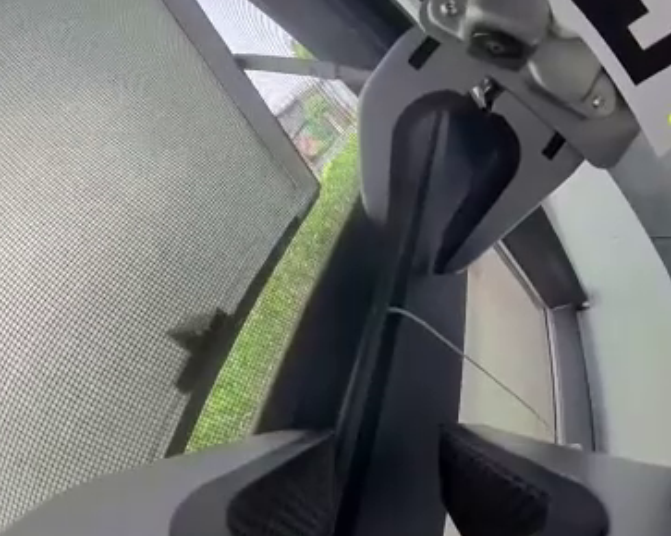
<question>Which is at a greater distance from the camera, point (231, 158) or the bar at (385, 379)?</question>
<answer>Point (231, 158)</answer>
<question>Who's farther from the camera here, point (548, 139) or point (597, 89)?</question>
<answer>Point (548, 139)</answer>
<question>Okay, how far behind point (466, 233) does point (167, 435) sit (inches)?</question>
<answer>6.4 inches</answer>
